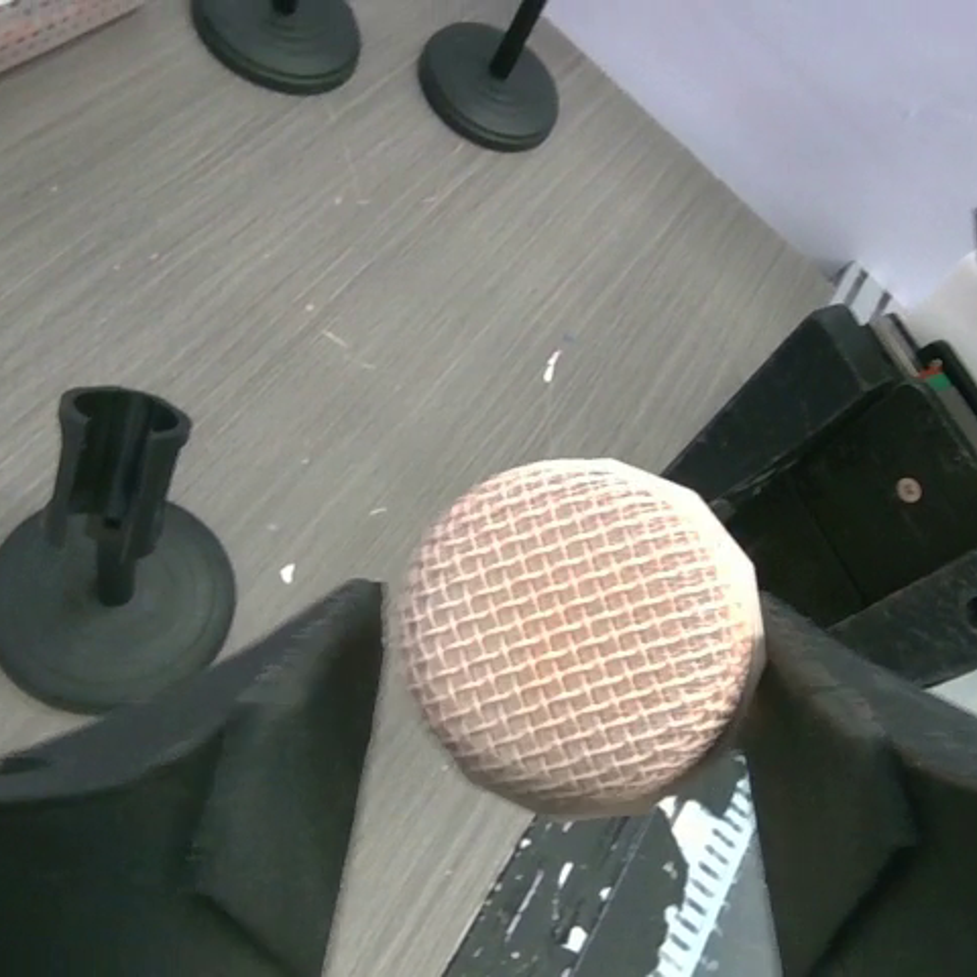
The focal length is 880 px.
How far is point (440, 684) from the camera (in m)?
0.117
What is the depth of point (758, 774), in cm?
12.6
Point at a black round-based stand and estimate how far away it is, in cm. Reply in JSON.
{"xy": [290, 45], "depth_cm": 59.0}
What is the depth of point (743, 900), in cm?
53.0
